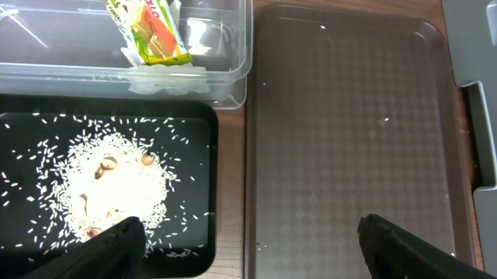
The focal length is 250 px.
[request] Hey, is the hand aimed at the snack wrapper to within about 5cm? Return a boolean.
[reply] false
